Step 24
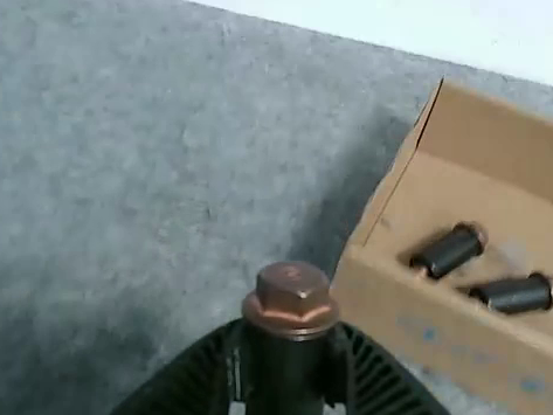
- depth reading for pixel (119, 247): 25.9 cm
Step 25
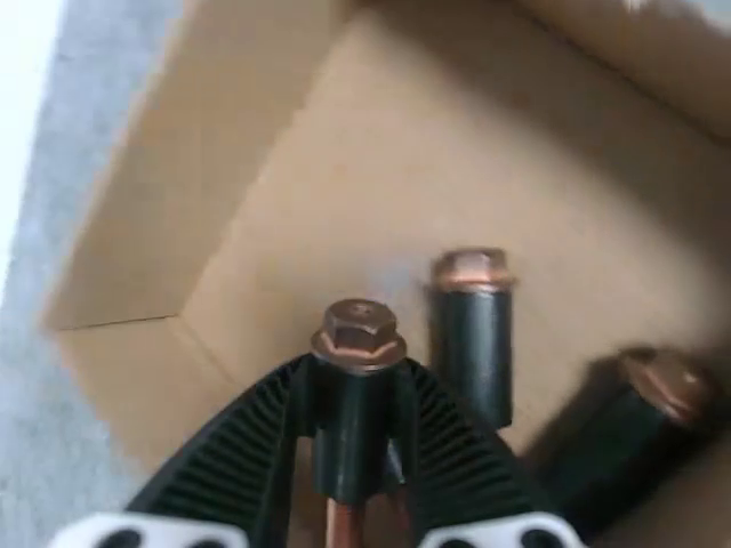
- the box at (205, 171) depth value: 16.8 cm
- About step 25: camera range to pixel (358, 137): 16.2 cm
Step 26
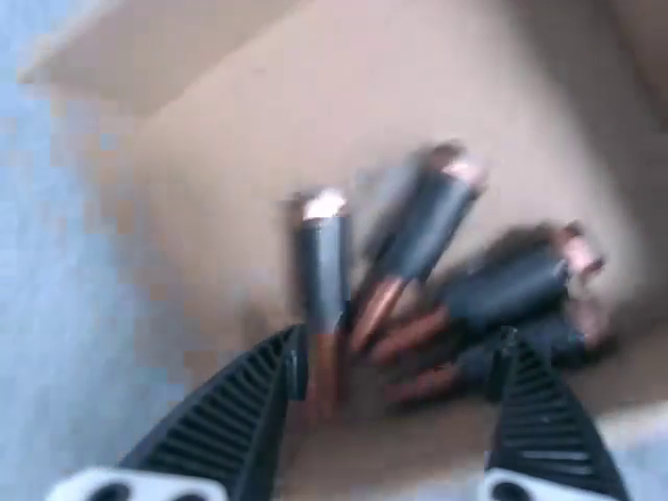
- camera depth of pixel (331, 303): 15.0 cm
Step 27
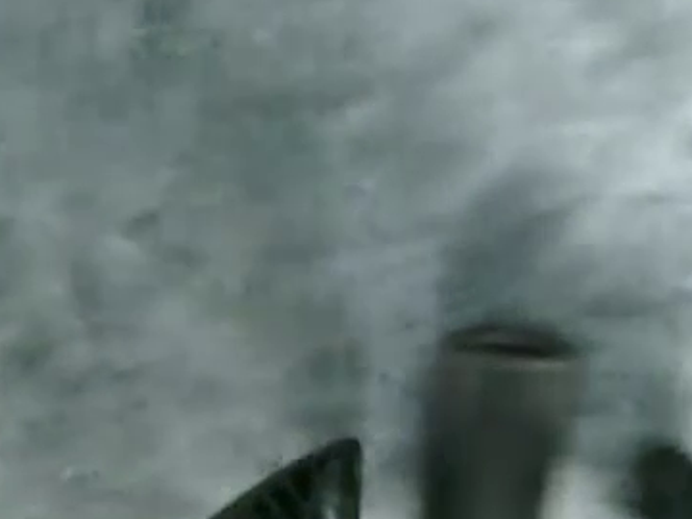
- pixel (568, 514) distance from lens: 11.7 cm
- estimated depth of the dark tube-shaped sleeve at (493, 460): 10.8 cm
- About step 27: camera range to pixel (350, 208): 11.2 cm
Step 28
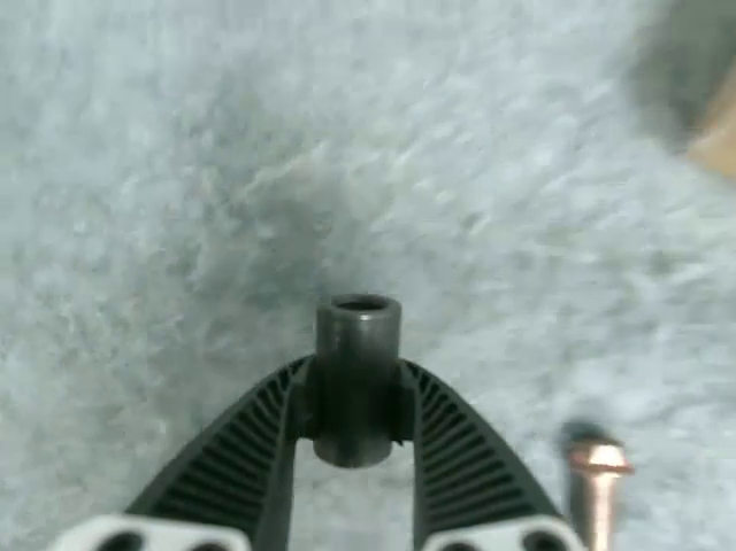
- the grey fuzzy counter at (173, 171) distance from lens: 21.4 cm
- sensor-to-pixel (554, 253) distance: 18.3 cm
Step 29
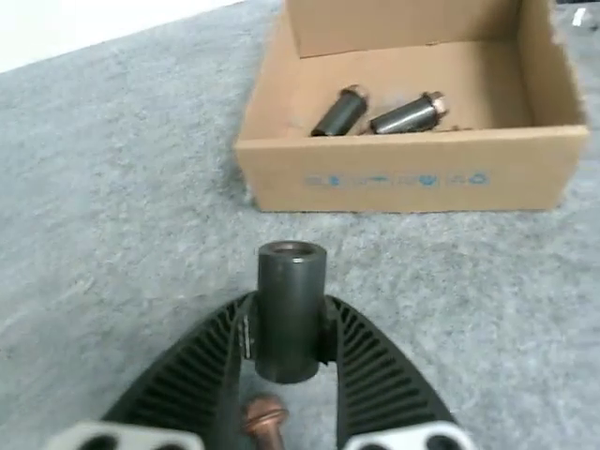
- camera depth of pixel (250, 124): 21.4 cm
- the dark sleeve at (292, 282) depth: 10.7 cm
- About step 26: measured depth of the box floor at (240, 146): 17.0 cm
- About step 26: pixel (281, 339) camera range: 11.8 cm
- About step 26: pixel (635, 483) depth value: 14.5 cm
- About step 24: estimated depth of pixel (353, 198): 30.2 cm
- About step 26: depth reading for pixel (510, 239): 14.7 cm
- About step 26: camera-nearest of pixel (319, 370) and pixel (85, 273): pixel (319, 370)
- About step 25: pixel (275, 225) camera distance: 17.9 cm
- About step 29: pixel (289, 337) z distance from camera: 10.9 cm
